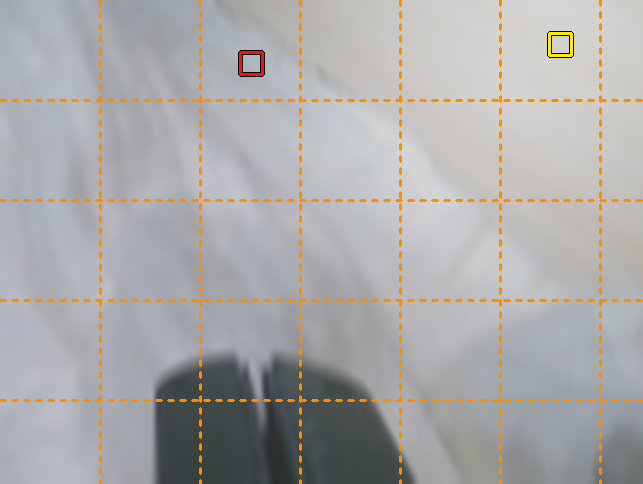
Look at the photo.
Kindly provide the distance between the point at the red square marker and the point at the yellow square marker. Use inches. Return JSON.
{"result_in": 2.5}
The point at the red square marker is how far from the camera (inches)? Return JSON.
{"result_in": 8.6}
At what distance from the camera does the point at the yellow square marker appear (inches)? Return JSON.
{"result_in": 8.8}
